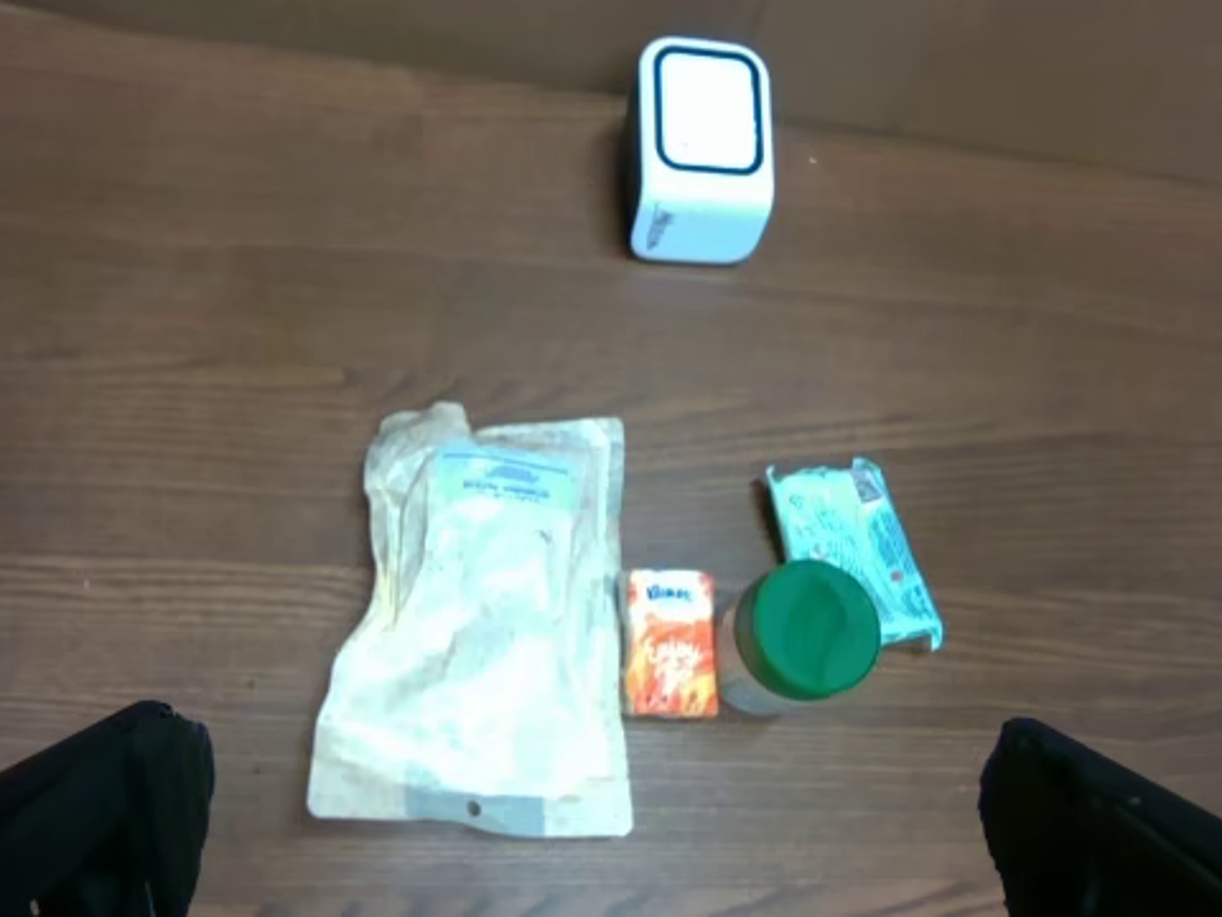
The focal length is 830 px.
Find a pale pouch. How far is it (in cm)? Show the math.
Pixel: (469, 734)
Edge pixels: (468, 823), (505, 427)
Size in pixels = sqrt((505 - 468)^2 + (823 - 427)^2) = 398 px
Physical size: about 21.0 cm
Depth = focal length * physical size / size in pixels = 830 * 21.0 / 398 = 43.8 cm
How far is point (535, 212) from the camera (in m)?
0.567
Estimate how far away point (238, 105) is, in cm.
55.5
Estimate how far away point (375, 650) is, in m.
0.404
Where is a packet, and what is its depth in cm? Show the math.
Pixel: (668, 594)
Edge pixels: (670, 571), (670, 717)
Size in pixels = 717 - 571 = 146 px
Physical size: about 7.5 cm
Depth = focal length * physical size / size in pixels = 830 * 7.5 / 146 = 42.6 cm
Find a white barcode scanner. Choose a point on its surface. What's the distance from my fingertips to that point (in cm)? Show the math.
Where the fingertips would meet: at (580, 753), depth: about 9.5 cm
White barcode scanner: at (701, 98), depth: about 52.9 cm
Ahead = object depth - fingertip depth = 52.9 - 9.5 = 43.4 cm
Right of the fingertips: about 7.3 cm
Down from the fingertips: about -26.7 cm
Straight-line distance = sqrt(ahead^2 + right^2 + down^2) = sqrt(43.4^2 + 7.3^2 + (-26.7)^2) = 51.5 cm
